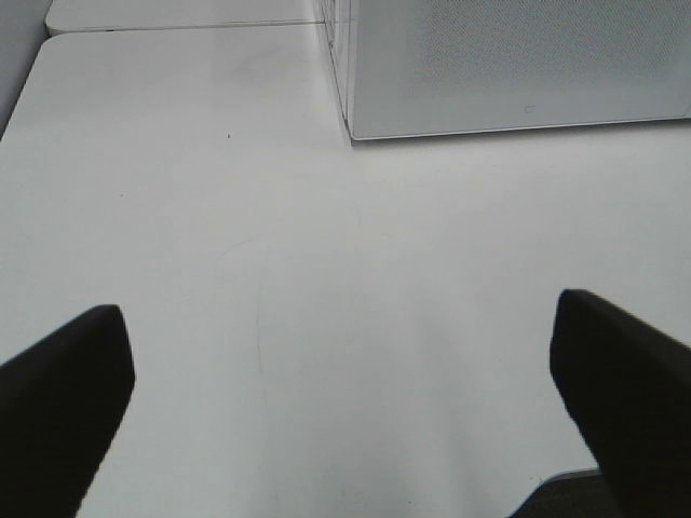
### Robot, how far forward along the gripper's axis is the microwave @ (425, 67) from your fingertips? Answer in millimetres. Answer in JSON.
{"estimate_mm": 384}

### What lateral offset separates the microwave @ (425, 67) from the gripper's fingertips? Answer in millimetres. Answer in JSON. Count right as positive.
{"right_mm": 77}

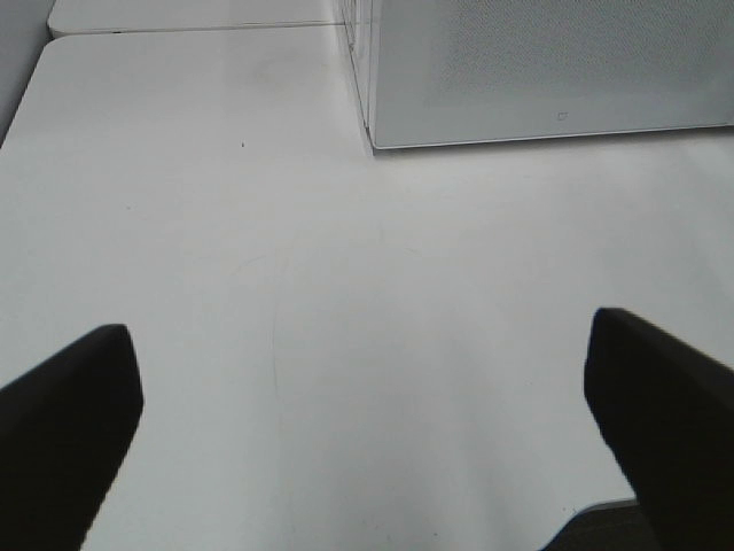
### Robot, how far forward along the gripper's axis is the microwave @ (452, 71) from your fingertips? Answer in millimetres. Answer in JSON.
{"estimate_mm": 385}

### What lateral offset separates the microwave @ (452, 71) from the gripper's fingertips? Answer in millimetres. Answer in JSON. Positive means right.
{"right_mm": 77}

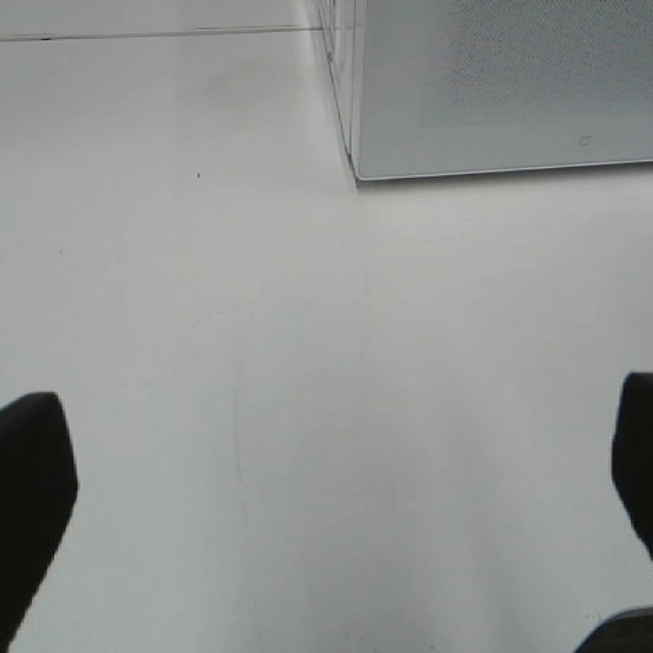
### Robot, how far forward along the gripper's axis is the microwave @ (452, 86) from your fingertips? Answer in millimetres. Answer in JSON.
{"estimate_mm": 385}

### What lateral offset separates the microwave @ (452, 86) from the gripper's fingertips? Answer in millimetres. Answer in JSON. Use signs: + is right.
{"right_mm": 77}

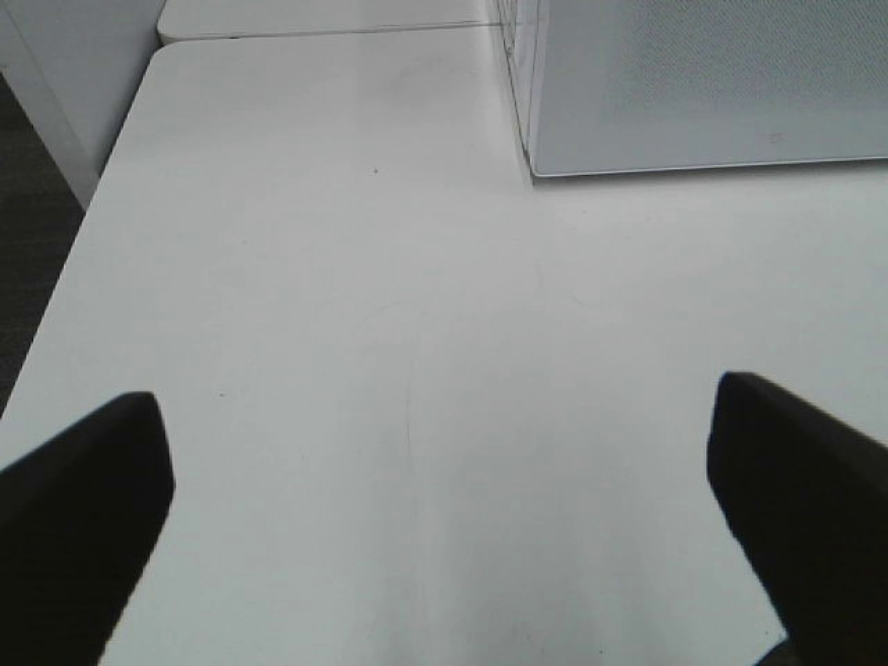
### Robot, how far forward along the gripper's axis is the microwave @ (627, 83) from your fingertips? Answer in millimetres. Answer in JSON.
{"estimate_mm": 382}

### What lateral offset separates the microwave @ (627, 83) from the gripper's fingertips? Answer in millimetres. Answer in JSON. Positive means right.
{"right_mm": 131}

